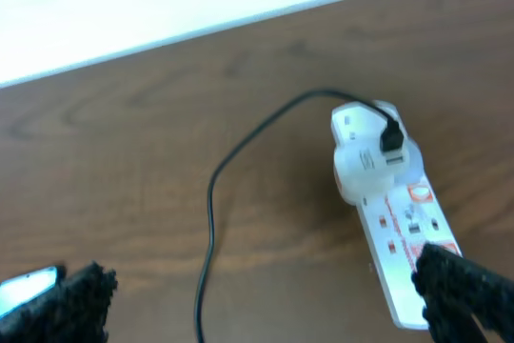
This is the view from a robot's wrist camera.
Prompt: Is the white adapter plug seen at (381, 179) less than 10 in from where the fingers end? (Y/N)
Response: Y

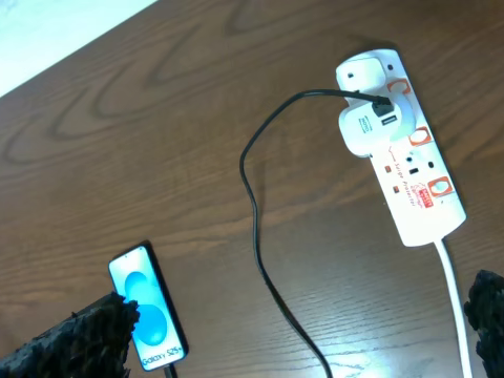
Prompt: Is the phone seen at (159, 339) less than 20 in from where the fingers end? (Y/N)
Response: Y

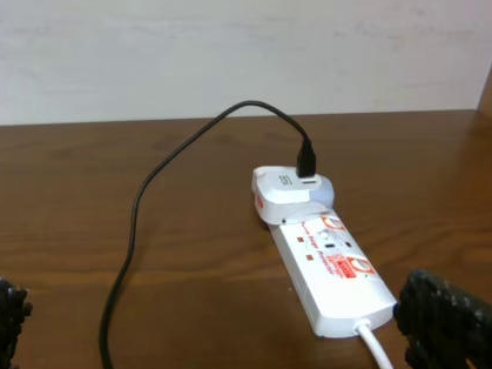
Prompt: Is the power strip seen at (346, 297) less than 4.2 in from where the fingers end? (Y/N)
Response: N

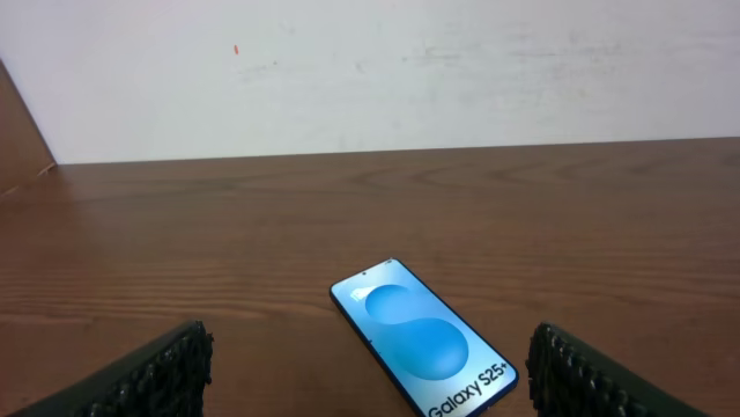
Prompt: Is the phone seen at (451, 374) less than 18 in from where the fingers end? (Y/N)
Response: Y

